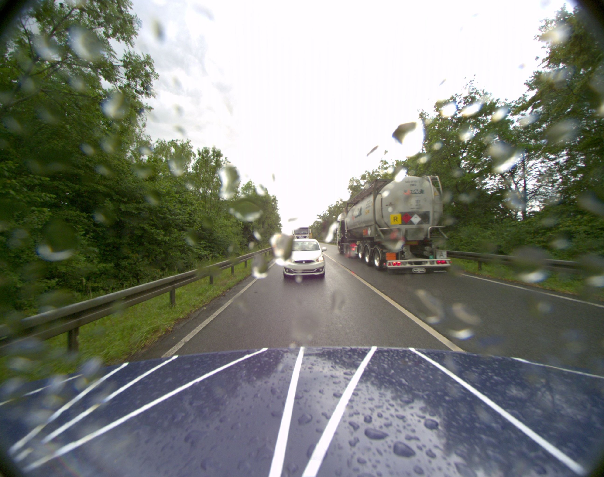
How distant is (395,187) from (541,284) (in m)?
4.90

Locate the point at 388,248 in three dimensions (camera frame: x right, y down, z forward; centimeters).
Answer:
(314, 29, 782)

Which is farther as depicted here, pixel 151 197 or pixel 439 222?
pixel 151 197

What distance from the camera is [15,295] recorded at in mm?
4088

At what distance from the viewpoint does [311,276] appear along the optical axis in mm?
8730

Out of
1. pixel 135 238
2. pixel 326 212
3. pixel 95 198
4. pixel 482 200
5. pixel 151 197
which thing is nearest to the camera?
pixel 95 198

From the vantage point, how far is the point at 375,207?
886 centimetres

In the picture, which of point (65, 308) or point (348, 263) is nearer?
point (65, 308)

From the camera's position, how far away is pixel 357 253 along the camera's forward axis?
12794mm

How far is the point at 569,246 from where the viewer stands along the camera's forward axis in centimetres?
756

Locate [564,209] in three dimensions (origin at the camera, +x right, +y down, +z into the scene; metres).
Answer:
(12.32, -1.47, 10.01)

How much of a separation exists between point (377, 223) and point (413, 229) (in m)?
1.72

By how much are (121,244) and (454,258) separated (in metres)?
12.3

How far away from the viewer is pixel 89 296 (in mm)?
6907

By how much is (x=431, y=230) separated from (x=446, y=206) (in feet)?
2.93

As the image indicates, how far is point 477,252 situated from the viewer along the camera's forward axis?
11.2 m

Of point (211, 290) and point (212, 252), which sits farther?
point (212, 252)

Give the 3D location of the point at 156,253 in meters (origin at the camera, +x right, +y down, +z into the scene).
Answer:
(-5.85, 0.51, 8.45)

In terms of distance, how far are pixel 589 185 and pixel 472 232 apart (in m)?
4.28

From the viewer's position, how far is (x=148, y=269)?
29.7ft

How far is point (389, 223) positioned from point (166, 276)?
9.60m

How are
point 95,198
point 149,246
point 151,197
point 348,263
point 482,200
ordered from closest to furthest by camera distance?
1. point 95,198
2. point 149,246
3. point 151,197
4. point 348,263
5. point 482,200

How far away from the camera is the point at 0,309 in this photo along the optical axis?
13.7 ft
